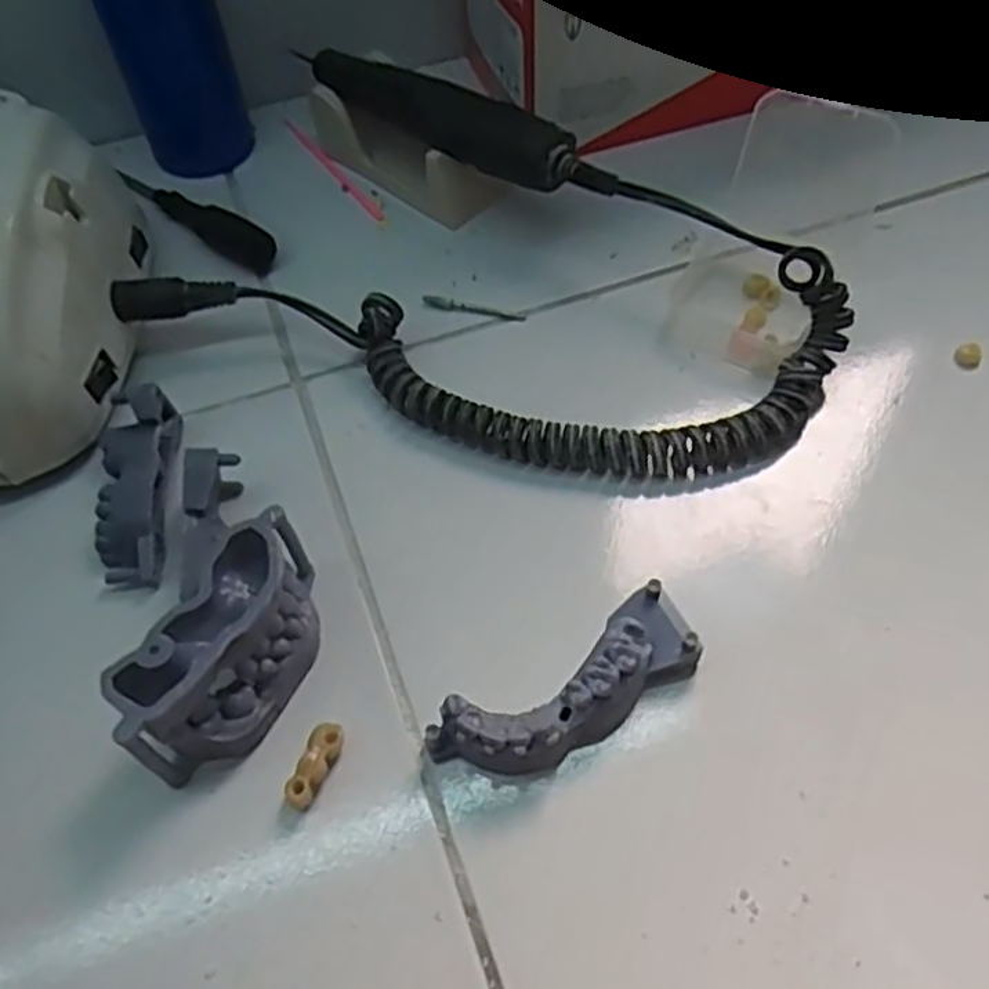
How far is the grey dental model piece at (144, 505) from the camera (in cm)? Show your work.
Opposite edges: (155, 383), (155, 587)
Real size ≈ 7.3 cm
Size in pixels = 587 - 383 = 204 px
Focal length ≈ 900 px
Depth = focal length × real size / size in pixels = 900 × 7.3 / 204 = 32.2 cm
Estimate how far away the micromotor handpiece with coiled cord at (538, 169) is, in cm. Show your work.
Opposite edges: (123, 178), (805, 425)
Real size ≈ 29.3 cm
Size in pixels = √((805 - 123)² + (425 - 178)²) = 725 px
Depth = focal length × real size / size in pixels = 900 × 29.3 / 725 = 36.4 cm
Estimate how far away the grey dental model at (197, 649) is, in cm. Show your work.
Opposite edges: (303, 549), (125, 750)
Real size ≈ 8.3 cm
Size in pixels = √((303 - 125)² + (750 - 549)²) = 268 px
Depth = focal length × real size / size in pixels = 900 × 8.3 / 268 = 27.9 cm
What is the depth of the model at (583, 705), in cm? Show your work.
Opposite edges: (435, 763), (685, 621)
Real size ≈ 8.8 cm
Size in pixels = √((685 - 435)² + (763 - 621)²) = 288 px
Depth = focal length × real size / size in pixels = 900 × 8.8 / 288 = 27.5 cm
